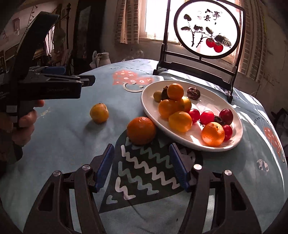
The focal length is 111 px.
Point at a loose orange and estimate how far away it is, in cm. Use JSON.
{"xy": [141, 130], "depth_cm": 16.0}
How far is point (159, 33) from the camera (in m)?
0.90
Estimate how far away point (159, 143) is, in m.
0.18
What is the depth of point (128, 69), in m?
0.46
